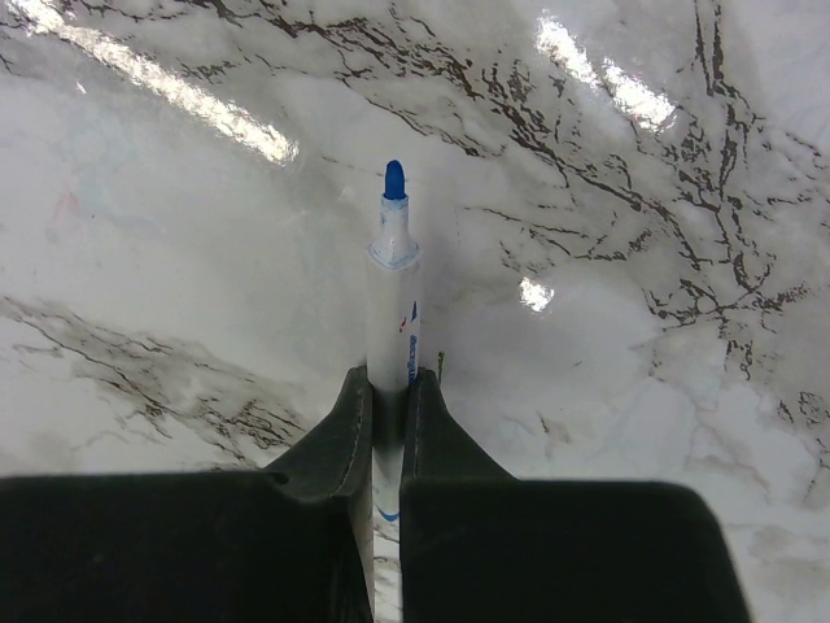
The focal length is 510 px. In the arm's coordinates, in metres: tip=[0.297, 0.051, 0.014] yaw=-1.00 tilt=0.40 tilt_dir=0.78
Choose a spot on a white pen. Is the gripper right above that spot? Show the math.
White pen: at (392, 280)
Where the gripper would land: (398, 377)
Error right in the picture ≈ 0.004 m
Error up in the picture ≈ 0.044 m
Picture right, in the arm's axes = (cos(yaw), sin(yaw)) = (cos(-1.00), sin(-1.00)) = (0.540, -0.841)
Picture up, in the arm's axes = (-sin(yaw), cos(yaw)) = (0.841, 0.540)
Move = error right * picture right + error up * picture up = 0.004 * (0.540, -0.841) + 0.044 * (0.841, 0.540) = (0.039, 0.020) m
New position = tip + move = (0.297, 0.051) + (0.039, 0.020) = (0.336, 0.071) m
Length of the move = sqrt(0.039^2 + 0.020^2) = 0.044 m
Lined up (within 0.02 m)? 0.044 >= 0.02, so no
